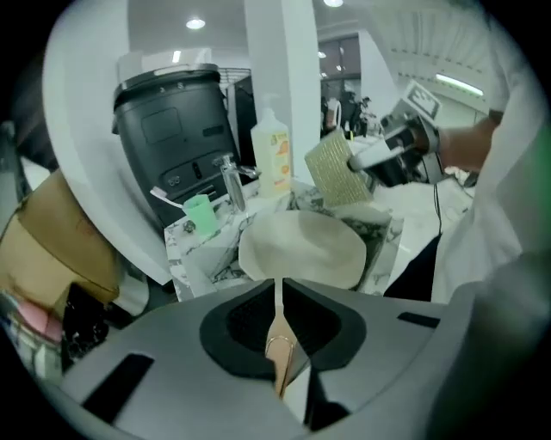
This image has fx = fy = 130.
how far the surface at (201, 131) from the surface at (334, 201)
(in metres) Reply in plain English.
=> Straight line: 0.656 m.
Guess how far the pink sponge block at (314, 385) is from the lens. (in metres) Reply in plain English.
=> I can't spot any pink sponge block.
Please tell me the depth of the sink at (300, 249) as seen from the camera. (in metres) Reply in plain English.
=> That's 0.403 m.
